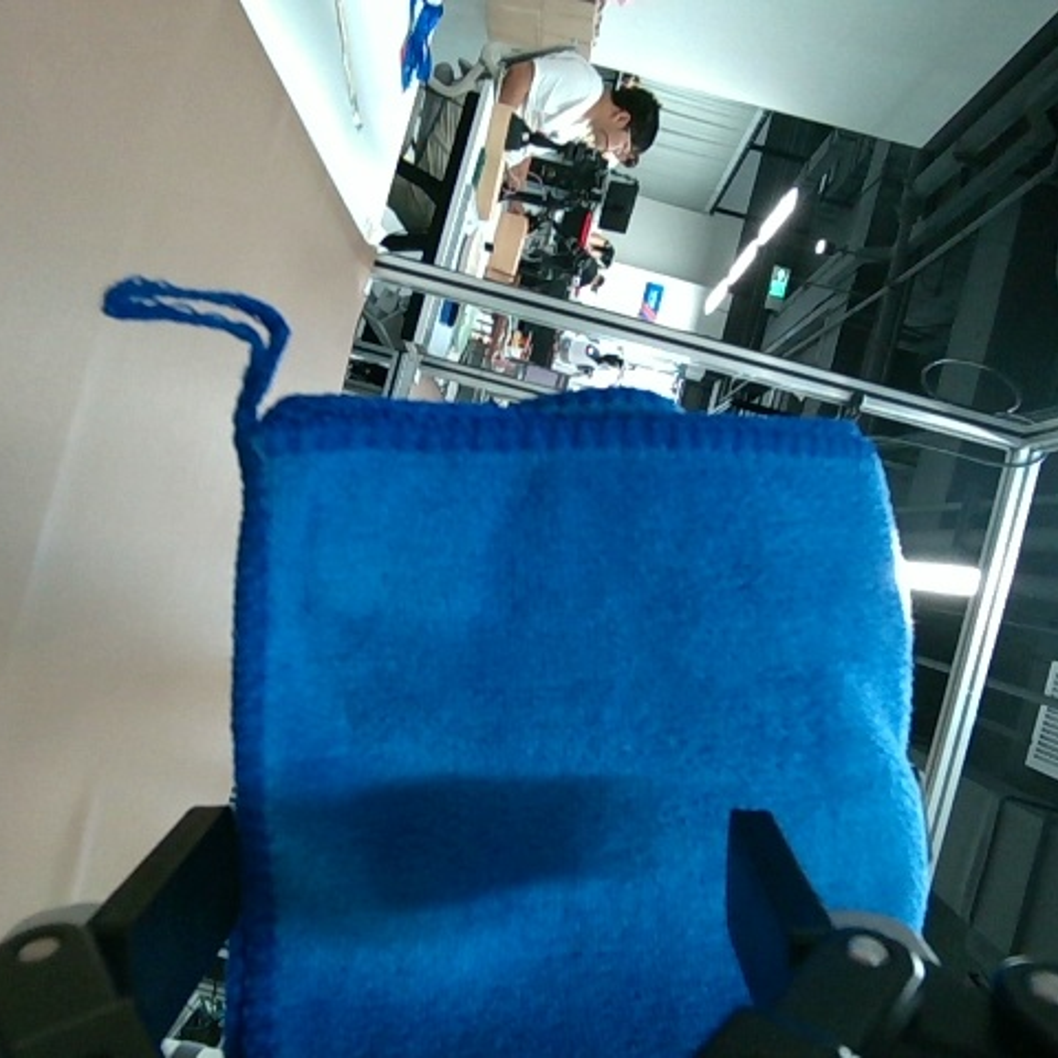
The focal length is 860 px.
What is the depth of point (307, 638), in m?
0.143
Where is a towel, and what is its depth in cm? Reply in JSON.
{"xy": [552, 633], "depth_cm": 15.1}
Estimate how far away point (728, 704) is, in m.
0.152
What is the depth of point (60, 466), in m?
0.653
